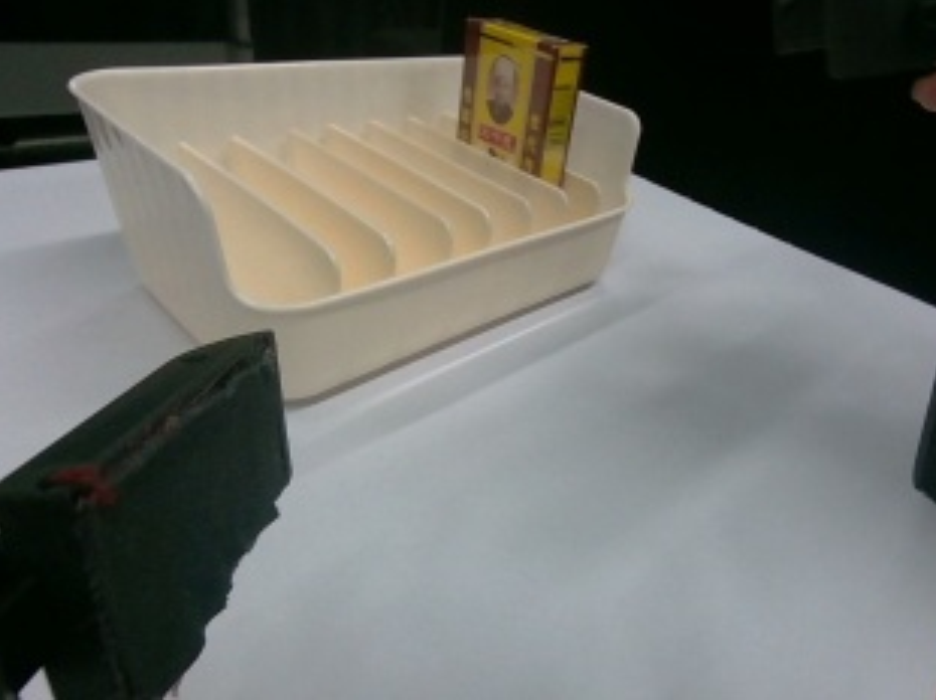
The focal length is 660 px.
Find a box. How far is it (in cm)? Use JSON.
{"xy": [523, 64], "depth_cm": 31.4}
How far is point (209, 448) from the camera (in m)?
0.07
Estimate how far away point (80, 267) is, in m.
0.31
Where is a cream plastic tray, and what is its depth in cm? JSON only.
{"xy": [330, 260], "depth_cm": 23.4}
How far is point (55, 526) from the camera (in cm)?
5.2
